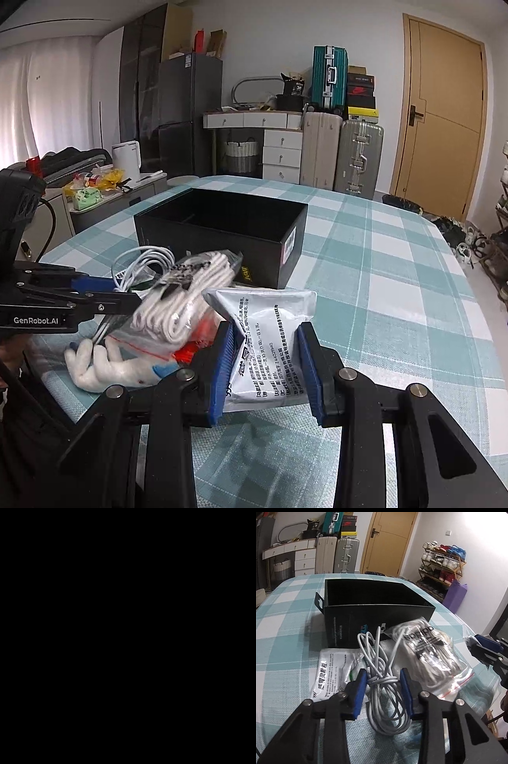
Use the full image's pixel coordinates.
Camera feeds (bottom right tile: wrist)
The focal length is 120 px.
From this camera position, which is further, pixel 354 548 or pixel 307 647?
pixel 354 548

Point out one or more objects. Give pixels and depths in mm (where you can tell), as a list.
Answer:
- coiled white cable (383, 663)
- open black box (377, 613): 151 mm

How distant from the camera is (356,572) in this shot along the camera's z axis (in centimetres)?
213.7

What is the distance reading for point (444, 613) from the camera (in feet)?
1.334

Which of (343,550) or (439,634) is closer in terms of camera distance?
(439,634)

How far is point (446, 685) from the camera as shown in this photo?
107 millimetres

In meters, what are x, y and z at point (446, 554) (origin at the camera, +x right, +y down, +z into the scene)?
(0.858, -1.130, 1.120)

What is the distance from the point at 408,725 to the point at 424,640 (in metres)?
0.100

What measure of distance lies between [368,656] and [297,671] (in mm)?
101

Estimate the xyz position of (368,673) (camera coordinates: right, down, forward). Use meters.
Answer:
(-0.015, 0.038, 0.122)

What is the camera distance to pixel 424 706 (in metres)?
0.065

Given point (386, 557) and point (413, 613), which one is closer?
point (413, 613)

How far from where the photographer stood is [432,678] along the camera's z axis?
0.113 m

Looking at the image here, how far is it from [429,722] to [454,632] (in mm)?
336

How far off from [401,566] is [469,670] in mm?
2766

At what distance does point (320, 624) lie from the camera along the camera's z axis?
8.08 inches

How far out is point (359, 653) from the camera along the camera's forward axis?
159 mm

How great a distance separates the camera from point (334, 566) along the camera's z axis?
151.2cm
